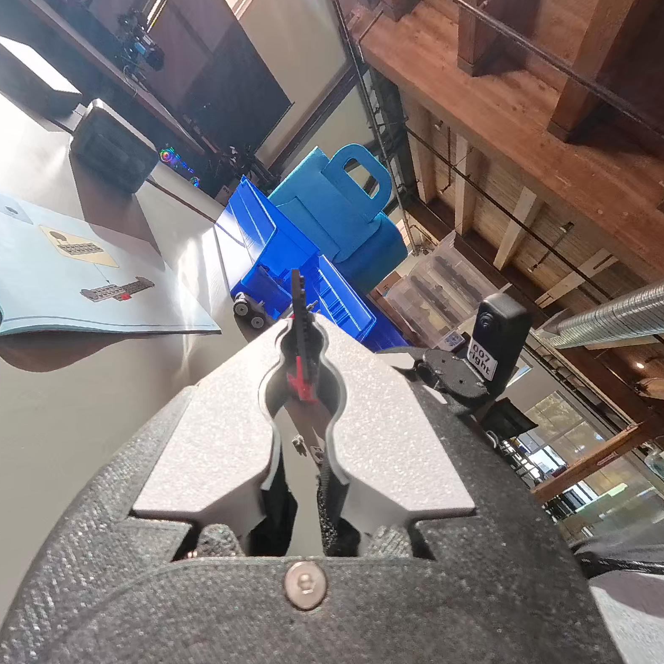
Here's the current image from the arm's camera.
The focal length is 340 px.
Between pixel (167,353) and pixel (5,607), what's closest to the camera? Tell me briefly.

Of the two, pixel (167,353) and pixel (5,607), the one nearest the camera is pixel (5,607).

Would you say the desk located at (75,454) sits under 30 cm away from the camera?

yes

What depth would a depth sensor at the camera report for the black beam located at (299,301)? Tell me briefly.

In this image, the depth of the black beam located at (299,301) is roughly 13.0 cm.

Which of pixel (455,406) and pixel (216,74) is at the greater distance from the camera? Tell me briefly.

Of pixel (455,406) and pixel (216,74), the one with the larger depth is pixel (216,74).

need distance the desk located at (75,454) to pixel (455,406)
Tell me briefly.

Pixel (455,406) lies at a distance from the desk located at (75,454) of about 28.6 cm.

